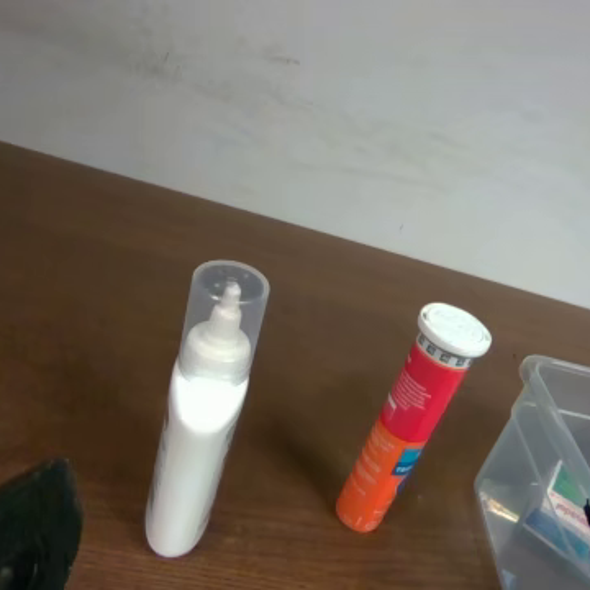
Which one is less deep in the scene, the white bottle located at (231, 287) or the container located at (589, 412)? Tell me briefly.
The white bottle is in front.
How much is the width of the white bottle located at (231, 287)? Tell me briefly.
Approximately 26 millimetres.
